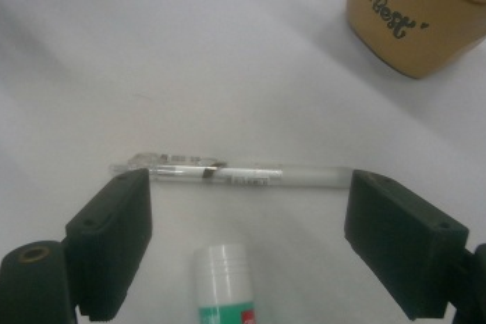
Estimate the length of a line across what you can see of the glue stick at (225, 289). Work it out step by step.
Real size ≈ 2.4 cm
Opposite edges: (197, 292), (251, 287)
Apparent size = √((251 - 197)² + (292 - 287)²) = 54 px
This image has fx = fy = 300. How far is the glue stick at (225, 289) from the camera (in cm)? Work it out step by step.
Distance = focal length × real size / apparent size = 300 × 2.4 / 54 = 13.3 cm
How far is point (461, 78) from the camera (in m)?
0.195
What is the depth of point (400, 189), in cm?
8.2
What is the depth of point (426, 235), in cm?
6.6
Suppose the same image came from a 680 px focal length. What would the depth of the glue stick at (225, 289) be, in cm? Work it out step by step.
Distance = focal length × real size / apparent size = 680 × 2.4 / 54 = 30.2 cm
